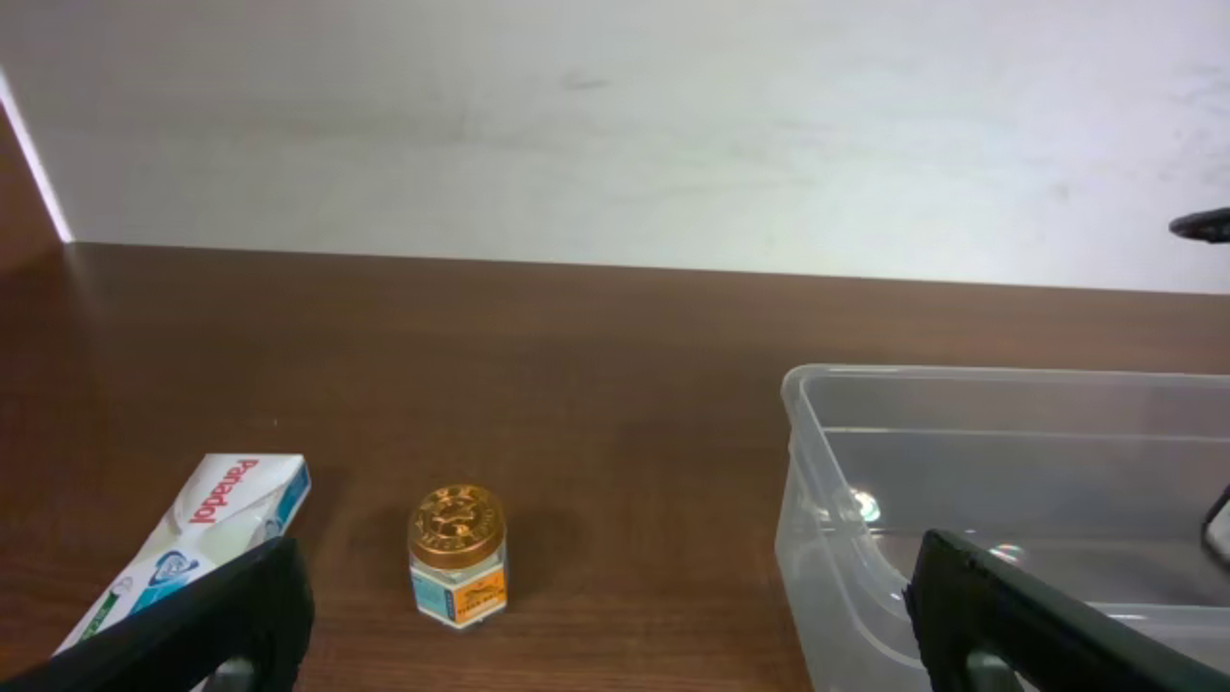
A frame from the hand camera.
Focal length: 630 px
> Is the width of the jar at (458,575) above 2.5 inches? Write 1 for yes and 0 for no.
0
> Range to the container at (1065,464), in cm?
roughly 31 centimeters
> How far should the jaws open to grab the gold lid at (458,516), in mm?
roughly 39 millimeters
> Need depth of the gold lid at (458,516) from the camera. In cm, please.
roughly 26 centimeters
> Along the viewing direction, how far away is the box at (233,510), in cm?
roughly 28 centimeters
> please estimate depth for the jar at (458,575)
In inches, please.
roughly 10 inches
